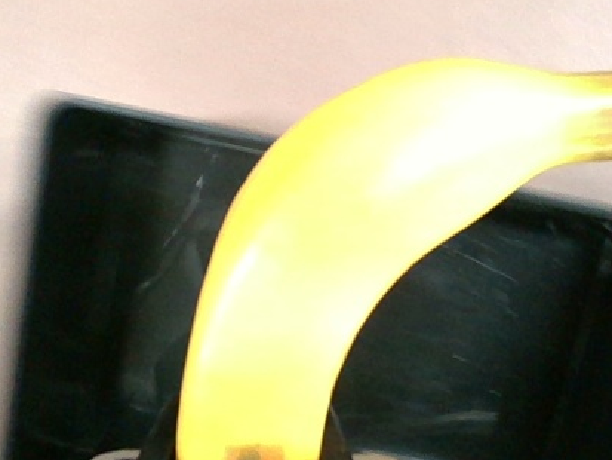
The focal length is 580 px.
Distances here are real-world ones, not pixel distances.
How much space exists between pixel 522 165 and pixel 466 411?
0.28 m

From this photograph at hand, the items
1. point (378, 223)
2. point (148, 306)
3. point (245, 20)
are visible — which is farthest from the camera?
point (148, 306)

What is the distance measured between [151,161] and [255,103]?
2.83 inches

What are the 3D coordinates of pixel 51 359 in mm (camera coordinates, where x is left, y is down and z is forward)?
(143, 73, 316)

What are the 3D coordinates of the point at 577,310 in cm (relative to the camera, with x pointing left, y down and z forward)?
(-16.4, 4.9, 35.1)

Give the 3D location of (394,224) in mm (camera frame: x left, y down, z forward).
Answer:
(-17, -1, 112)

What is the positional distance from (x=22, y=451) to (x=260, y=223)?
270 mm

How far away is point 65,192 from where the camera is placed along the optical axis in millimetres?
300

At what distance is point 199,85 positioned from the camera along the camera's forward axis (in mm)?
340

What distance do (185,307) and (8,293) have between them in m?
0.12

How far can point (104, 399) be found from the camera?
0.37m

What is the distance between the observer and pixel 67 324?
32.8cm

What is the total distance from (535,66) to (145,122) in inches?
8.76

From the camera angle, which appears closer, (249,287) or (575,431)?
(249,287)

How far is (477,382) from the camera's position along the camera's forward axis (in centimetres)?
36.1

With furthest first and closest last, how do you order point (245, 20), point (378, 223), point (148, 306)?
point (148, 306)
point (245, 20)
point (378, 223)

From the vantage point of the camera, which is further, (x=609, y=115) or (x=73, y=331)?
(x=73, y=331)

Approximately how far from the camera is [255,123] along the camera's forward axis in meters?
0.34

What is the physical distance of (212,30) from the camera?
0.33m

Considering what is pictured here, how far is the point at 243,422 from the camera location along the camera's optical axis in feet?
0.39

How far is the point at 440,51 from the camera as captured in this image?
0.33 m

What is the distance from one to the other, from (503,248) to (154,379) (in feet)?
0.76

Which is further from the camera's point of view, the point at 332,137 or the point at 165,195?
the point at 165,195
